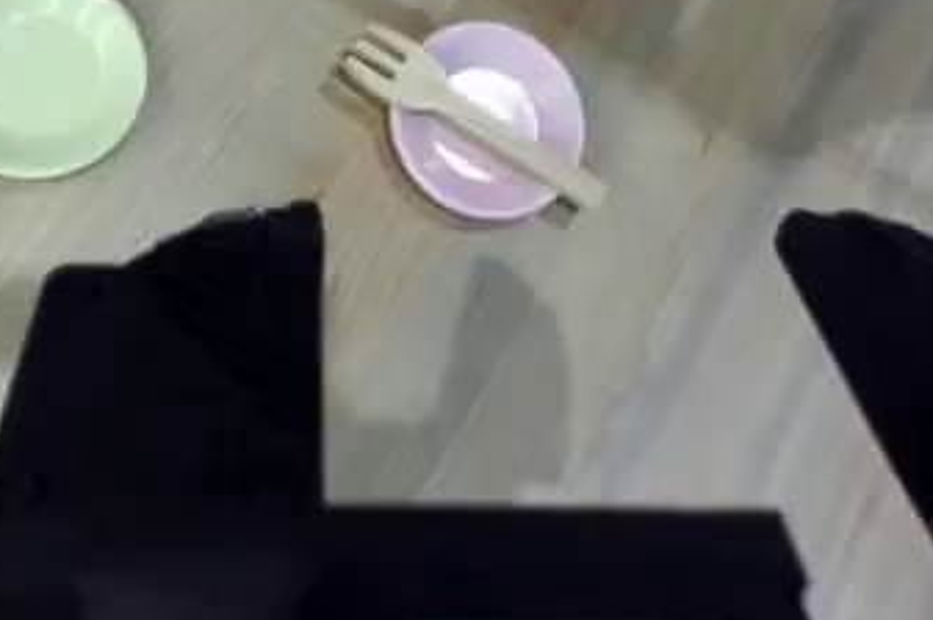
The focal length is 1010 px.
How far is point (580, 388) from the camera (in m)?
0.386
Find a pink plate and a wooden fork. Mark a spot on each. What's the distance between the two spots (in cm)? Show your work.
Pink plate: pixel (505, 70), depth: about 40.1 cm
Wooden fork: pixel (394, 70), depth: about 38.0 cm
Difference across the image: about 4.5 cm
Depth difference = 40.1 - 38.0 = 2.1 cm
Straight-line distance = sqrt(difference across the image^2 + depth difference^2) = sqrt(4.5^2 + 2.1^2) = 5.0 cm
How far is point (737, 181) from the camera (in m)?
0.420
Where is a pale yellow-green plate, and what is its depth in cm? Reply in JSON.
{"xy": [31, 51], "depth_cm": 36.6}
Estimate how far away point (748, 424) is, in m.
0.397
